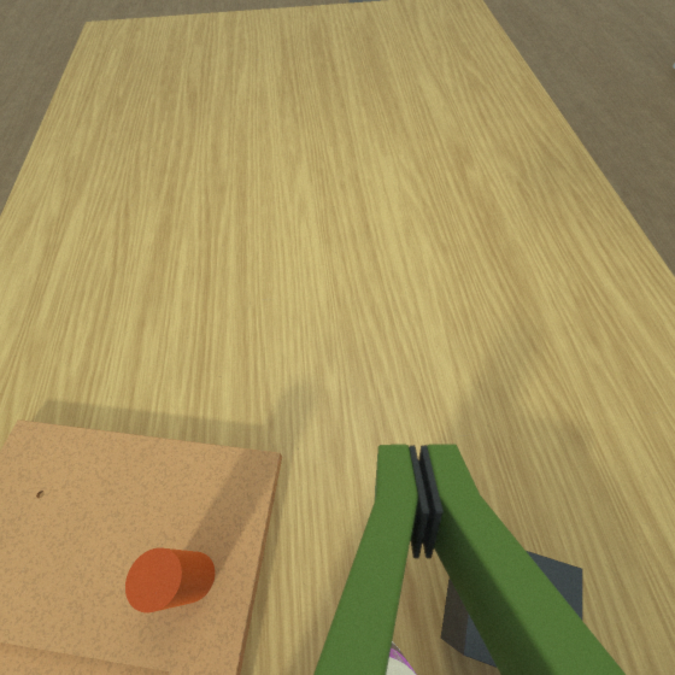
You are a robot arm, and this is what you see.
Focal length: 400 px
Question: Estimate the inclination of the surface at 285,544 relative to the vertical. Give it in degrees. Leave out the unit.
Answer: 90

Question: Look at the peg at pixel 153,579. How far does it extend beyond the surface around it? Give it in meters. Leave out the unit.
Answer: 0.061

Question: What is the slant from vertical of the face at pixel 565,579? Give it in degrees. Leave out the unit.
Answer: 90

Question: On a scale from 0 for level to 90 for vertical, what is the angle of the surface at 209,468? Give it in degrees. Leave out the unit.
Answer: 0

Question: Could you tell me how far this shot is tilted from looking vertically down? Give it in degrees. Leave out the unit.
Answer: 30

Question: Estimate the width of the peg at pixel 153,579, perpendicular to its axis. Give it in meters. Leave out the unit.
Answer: 0.029

